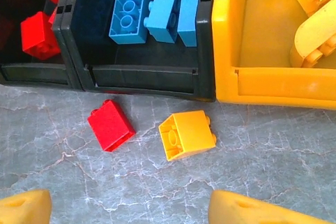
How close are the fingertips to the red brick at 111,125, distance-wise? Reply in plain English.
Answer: That's about 6.4 in.
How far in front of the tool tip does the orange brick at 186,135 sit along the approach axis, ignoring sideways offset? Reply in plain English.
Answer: 4.3 in along the approach axis.
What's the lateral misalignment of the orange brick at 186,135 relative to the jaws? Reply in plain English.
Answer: That's 1.7 in right.
